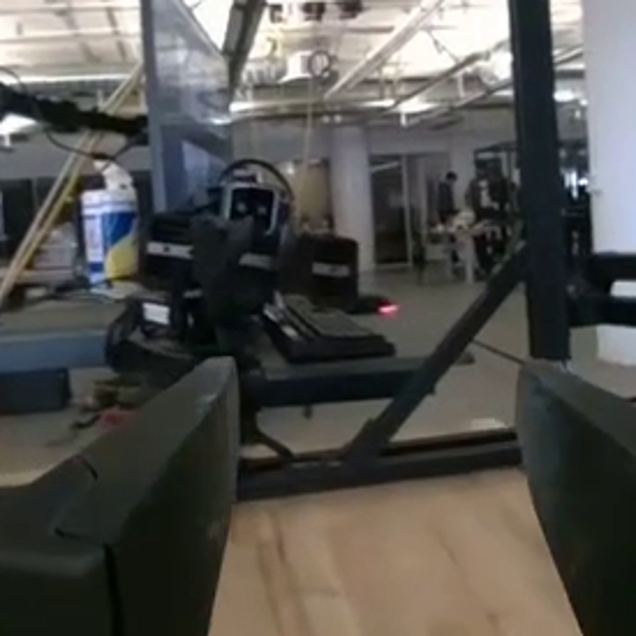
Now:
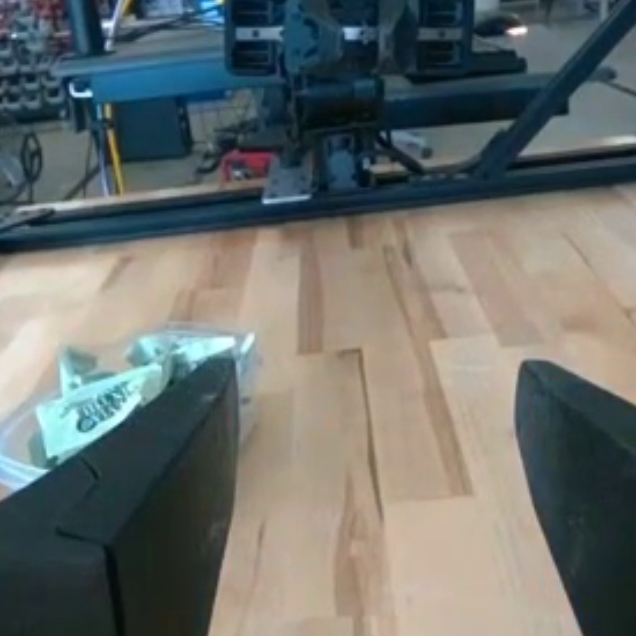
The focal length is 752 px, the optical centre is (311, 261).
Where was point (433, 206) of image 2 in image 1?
[305, 495]
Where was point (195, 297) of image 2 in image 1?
hidden
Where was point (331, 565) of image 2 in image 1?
out of view
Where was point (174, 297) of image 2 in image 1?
hidden
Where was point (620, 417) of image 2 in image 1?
on the gripper
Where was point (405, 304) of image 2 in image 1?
[278, 611]
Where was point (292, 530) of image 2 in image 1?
out of view
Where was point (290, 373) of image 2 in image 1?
out of view
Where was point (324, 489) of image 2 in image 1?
out of view
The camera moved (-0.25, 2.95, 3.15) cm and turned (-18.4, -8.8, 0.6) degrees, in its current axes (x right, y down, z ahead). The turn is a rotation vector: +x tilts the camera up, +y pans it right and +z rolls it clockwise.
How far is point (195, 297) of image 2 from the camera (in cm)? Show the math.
Match in image 1: hidden, so can't triangulate
Estimated depth ≈ 45.5 cm
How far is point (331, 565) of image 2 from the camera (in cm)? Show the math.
Match in image 1: out of view, so can't triangulate
Estimated depth ≈ 26.6 cm
